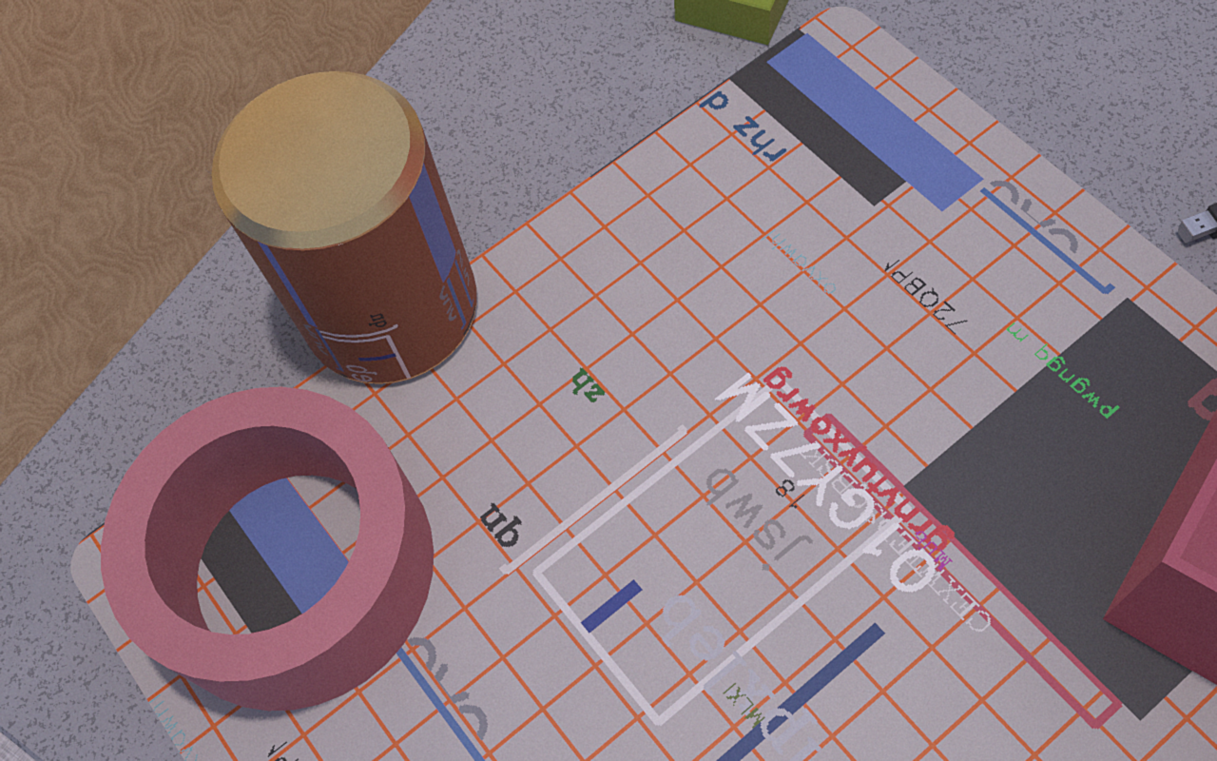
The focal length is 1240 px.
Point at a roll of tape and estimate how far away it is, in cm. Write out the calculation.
Position in the image: (194, 501)
Opposite edges: (132, 463), (413, 627)
Size in the image = √((413 − 132)² + (627 − 463)²) = 325 px
Real size ≈ 11.6 cm
Distance from the camera = focal length × real size ÷ size in the image = 1240 × 11.6 ÷ 325 = 44.3 cm
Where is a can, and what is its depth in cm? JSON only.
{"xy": [349, 224], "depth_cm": 40.7}
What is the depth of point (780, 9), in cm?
56.4
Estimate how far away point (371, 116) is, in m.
0.425
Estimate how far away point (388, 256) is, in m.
0.427
